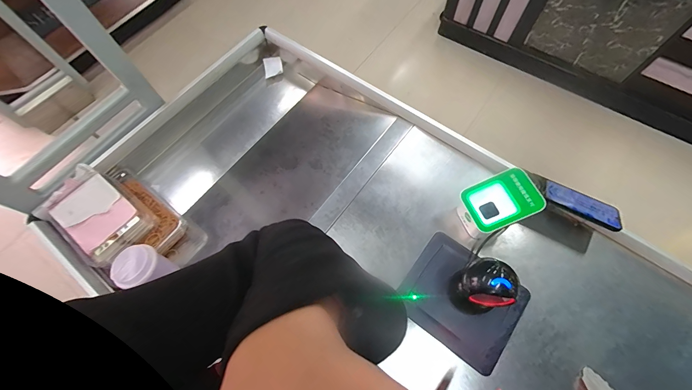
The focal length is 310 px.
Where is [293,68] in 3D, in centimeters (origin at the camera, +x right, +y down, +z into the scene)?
(-17.9, -43.0, 105.0)

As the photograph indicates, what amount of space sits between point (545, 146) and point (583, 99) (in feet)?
1.17

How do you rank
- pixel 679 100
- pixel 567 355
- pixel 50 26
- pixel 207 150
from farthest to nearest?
pixel 50 26 → pixel 679 100 → pixel 207 150 → pixel 567 355

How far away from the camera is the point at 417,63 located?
7.020 ft

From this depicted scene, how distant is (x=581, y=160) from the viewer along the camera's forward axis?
6.841 feet

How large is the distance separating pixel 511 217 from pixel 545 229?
0.14 m

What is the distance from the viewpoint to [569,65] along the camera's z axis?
1.86 meters

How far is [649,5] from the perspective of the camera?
145.7 centimetres

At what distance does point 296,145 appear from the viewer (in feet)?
2.87

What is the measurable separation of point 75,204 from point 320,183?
56.7 cm

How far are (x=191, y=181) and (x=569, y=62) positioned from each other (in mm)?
2142

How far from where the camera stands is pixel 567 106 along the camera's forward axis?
6.638 feet

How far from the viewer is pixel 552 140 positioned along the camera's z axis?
2081 mm

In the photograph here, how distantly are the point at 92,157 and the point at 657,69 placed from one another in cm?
246.3

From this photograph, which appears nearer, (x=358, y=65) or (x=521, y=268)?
(x=521, y=268)

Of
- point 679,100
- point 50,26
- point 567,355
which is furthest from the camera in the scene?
point 50,26

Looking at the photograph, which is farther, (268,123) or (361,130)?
(268,123)

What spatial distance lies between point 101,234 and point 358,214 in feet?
1.90

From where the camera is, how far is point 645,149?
193.1 centimetres

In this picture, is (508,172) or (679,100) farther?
(679,100)

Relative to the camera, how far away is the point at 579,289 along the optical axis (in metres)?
0.65

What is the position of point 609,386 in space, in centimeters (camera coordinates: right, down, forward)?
(49.5, 35.9, 58.1)

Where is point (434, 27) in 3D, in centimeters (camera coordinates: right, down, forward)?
(64.6, -121.4, 224.8)
